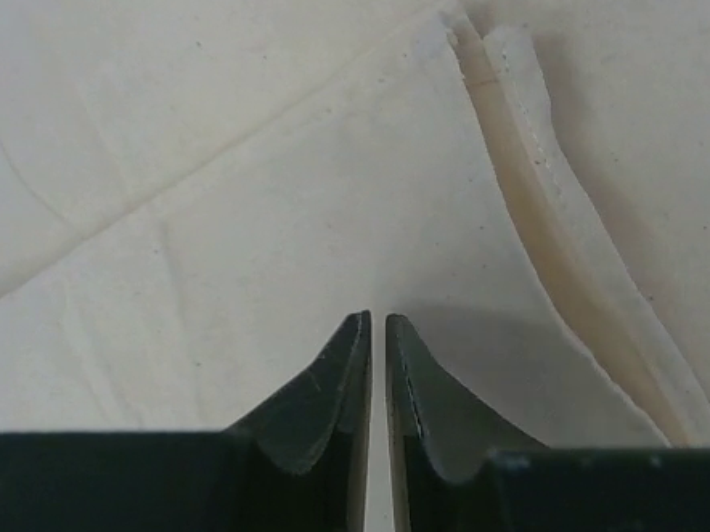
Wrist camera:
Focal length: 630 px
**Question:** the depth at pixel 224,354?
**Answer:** Close to 19.2 cm.

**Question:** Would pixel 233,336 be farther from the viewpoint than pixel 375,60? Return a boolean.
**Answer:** True

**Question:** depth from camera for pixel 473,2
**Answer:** Roughly 13.4 cm.

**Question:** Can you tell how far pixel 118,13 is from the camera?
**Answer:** It's 17.7 cm away.

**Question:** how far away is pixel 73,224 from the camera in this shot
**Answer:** I'd say 20.8 cm.

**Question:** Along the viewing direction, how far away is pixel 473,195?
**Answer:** 14.5 cm or so.

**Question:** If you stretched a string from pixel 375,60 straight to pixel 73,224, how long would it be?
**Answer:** The distance is about 11.9 cm.

